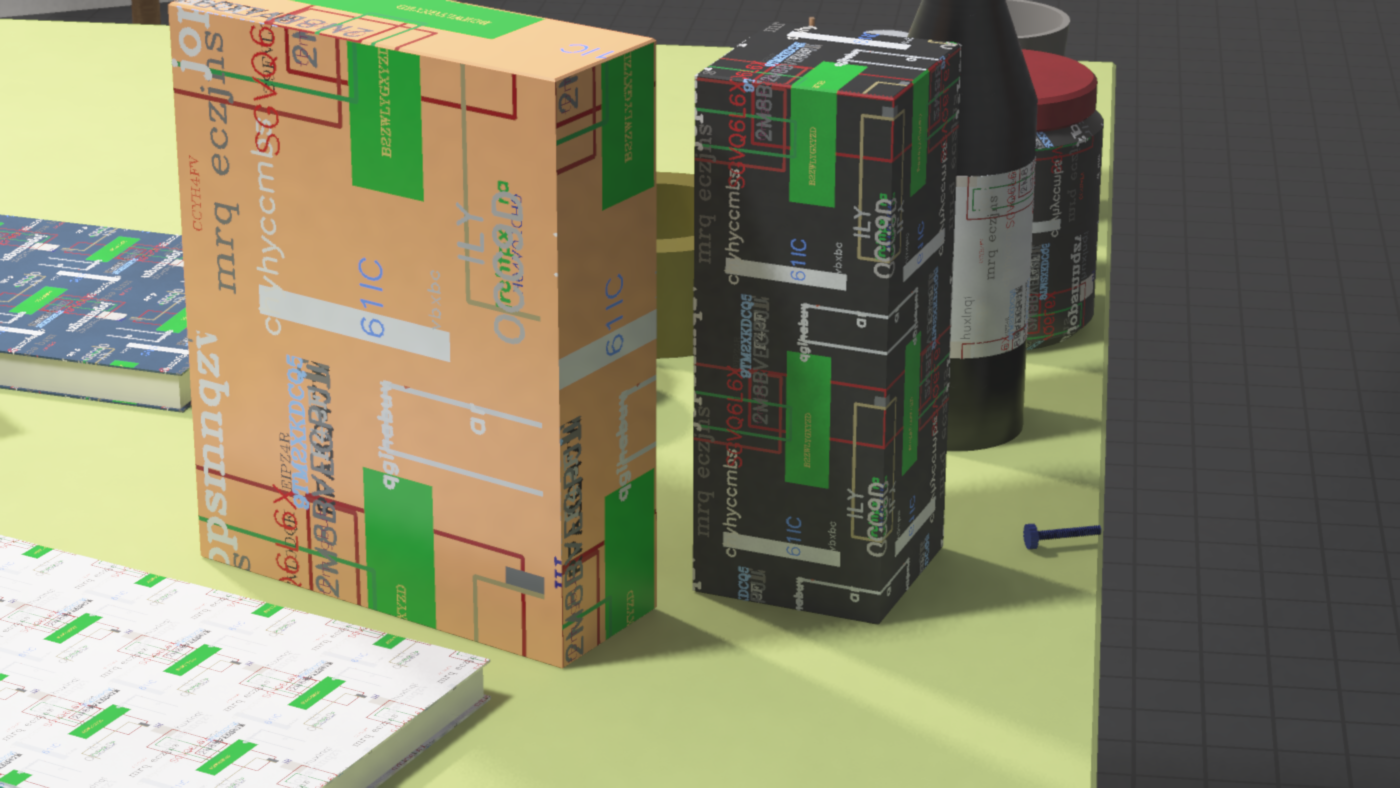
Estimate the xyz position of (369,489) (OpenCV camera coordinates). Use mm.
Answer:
(-116, 33, 1145)

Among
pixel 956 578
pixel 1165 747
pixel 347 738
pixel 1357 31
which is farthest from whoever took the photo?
pixel 1357 31

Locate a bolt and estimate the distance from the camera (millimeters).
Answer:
(1053,534), 1213 millimeters

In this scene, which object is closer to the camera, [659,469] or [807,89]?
[807,89]

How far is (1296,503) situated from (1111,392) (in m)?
0.283

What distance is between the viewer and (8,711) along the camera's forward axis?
3.477 feet

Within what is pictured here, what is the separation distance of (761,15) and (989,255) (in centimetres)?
299.7

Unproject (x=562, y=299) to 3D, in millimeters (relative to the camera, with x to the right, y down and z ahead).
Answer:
(-45, -31, 1072)

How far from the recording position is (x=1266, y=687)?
2.482 metres

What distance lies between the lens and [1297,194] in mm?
3570

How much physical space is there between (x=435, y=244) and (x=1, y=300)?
0.378 metres

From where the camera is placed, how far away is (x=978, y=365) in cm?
128.7

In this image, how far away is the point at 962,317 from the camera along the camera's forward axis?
50.32 inches

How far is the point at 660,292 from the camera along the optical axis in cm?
138.1

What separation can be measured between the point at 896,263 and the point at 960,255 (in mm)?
162

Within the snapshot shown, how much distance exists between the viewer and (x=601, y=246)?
3.561 ft

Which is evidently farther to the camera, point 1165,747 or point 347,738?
point 1165,747

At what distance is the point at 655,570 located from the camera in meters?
1.160
